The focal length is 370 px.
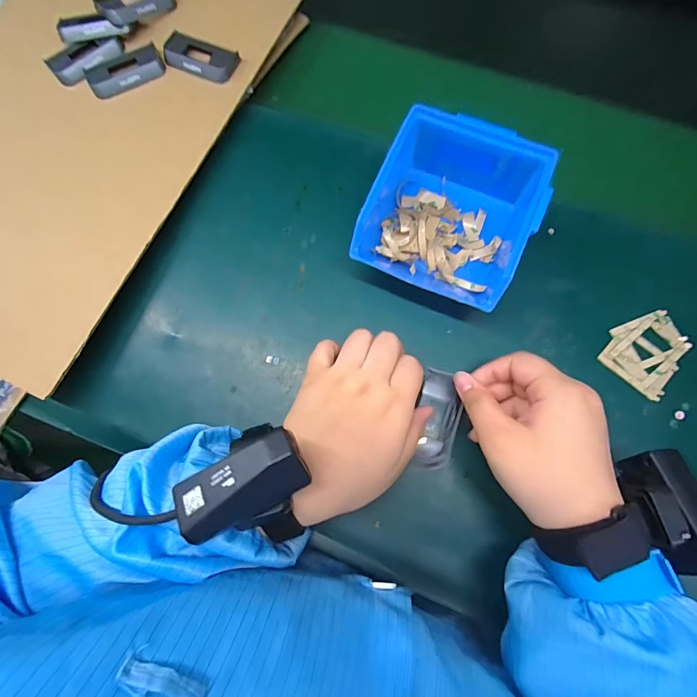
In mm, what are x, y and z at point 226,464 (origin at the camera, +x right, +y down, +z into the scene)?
(-65, 62, 198)

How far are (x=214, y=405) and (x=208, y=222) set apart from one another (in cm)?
16.7

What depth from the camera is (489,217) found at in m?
0.337

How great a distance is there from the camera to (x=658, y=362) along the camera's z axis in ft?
1.009

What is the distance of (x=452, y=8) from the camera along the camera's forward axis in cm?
68.9

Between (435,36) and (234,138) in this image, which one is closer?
(234,138)

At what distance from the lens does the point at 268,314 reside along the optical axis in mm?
325

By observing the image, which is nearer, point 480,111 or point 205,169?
point 205,169

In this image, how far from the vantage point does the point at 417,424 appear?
280 millimetres

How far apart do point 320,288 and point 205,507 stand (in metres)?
0.200

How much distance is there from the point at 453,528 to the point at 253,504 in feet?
0.577

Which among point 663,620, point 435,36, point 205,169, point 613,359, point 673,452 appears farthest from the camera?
point 435,36

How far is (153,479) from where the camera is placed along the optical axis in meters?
0.219

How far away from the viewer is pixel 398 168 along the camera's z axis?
316mm

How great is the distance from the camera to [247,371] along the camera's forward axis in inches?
12.50

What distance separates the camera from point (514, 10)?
0.659 metres

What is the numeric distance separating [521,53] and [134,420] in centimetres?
88.4

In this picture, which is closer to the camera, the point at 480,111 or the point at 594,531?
the point at 594,531

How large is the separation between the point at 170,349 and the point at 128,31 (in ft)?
1.081

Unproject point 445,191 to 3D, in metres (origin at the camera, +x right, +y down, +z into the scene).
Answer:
(0.090, -0.146, 0.346)

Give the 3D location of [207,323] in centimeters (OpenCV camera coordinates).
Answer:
(-12.4, -2.2, 32.7)

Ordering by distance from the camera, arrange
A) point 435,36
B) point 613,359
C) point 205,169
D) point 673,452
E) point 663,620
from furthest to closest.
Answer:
point 435,36, point 205,169, point 613,359, point 673,452, point 663,620

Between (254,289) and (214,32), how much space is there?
10.69 inches
